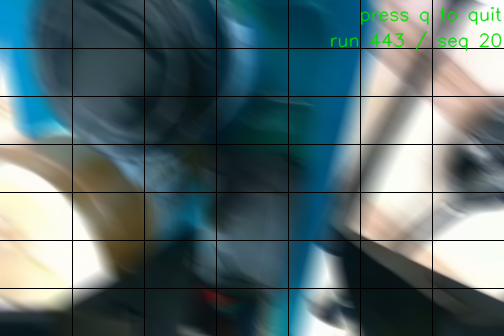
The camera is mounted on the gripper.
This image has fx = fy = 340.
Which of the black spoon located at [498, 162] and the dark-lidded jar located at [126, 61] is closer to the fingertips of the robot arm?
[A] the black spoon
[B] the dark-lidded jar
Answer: B
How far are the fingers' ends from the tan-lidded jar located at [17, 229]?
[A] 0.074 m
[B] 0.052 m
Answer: A
